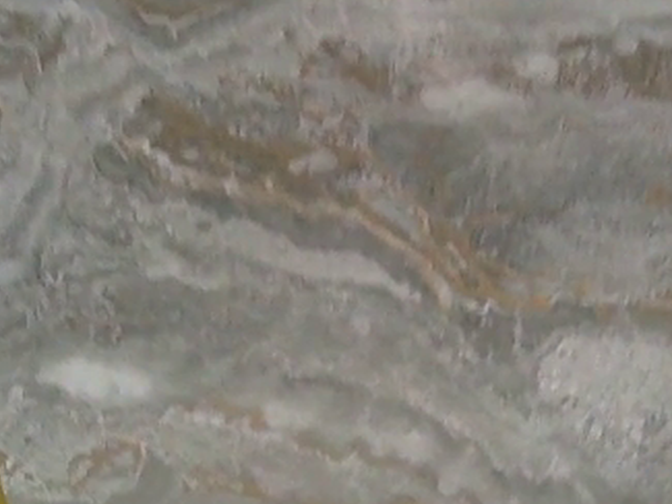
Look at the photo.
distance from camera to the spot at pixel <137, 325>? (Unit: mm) 255 millimetres
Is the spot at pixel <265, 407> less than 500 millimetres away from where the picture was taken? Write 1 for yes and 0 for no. 1
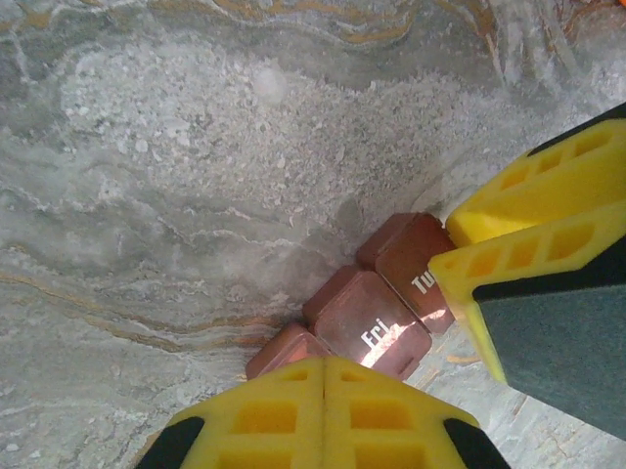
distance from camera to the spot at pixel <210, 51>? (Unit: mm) 127 millimetres
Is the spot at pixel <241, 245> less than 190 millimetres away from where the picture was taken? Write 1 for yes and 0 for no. 1
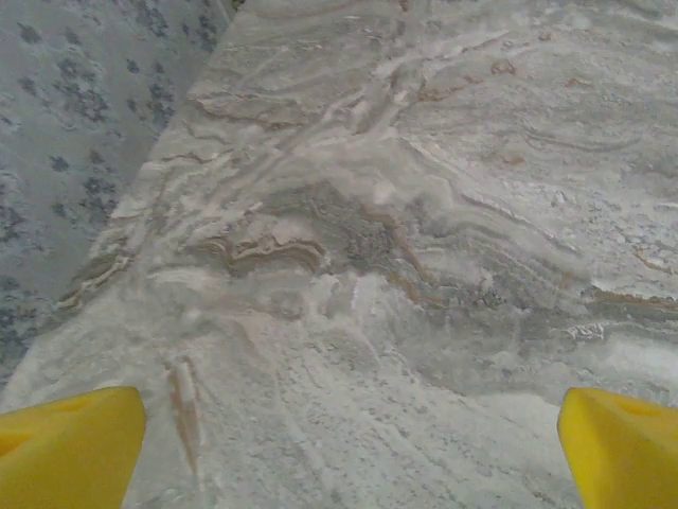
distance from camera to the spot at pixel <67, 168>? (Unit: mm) 311 millimetres
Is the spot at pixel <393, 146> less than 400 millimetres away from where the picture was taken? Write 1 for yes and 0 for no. 1
